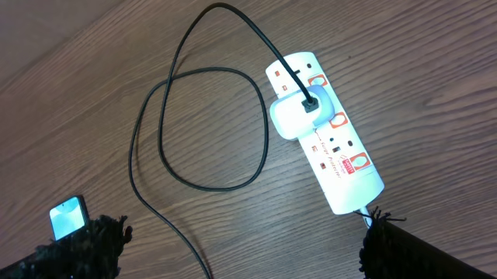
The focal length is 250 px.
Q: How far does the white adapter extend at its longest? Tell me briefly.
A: That's around 6.7 centimetres.
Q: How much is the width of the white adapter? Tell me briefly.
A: 4.7 centimetres, roughly.
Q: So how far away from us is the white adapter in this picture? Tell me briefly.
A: Roughly 28.3 centimetres.
